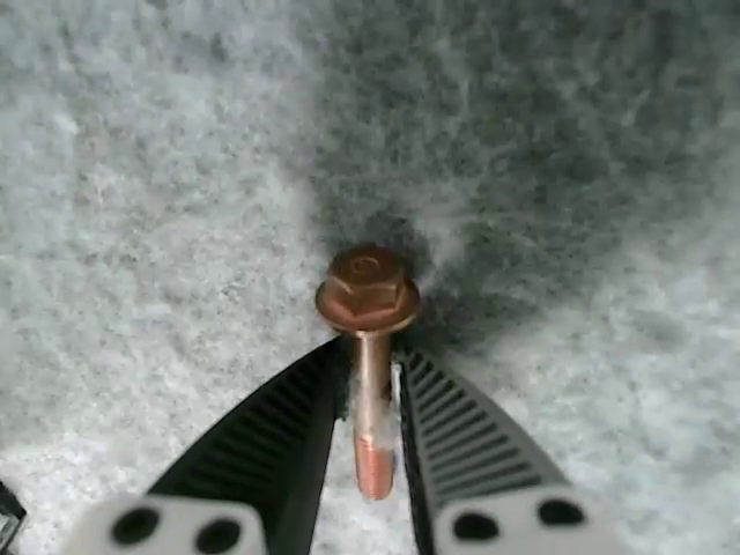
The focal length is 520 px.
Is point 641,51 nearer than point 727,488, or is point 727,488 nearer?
point 641,51

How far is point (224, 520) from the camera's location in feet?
0.243

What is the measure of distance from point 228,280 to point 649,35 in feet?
0.306

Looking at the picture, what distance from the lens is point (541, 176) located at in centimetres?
9.2

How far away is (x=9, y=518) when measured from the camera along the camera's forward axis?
0.186 meters

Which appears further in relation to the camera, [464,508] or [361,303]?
[361,303]

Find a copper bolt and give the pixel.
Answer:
[368,295]

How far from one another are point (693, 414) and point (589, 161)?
6.1 cm

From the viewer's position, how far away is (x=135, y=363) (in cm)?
14.2

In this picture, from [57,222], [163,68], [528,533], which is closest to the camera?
[528,533]

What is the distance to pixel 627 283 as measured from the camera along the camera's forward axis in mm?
98

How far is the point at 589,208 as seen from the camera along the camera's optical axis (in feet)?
0.304

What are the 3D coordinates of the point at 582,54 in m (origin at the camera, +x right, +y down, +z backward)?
(0.033, -0.035, -0.081)

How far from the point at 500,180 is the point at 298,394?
0.191ft

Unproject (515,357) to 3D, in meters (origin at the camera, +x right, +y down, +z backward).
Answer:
(0.031, 0.017, -0.113)

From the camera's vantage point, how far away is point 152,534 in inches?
2.84

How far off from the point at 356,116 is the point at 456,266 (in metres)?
0.035

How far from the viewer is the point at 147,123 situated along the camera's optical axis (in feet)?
0.344
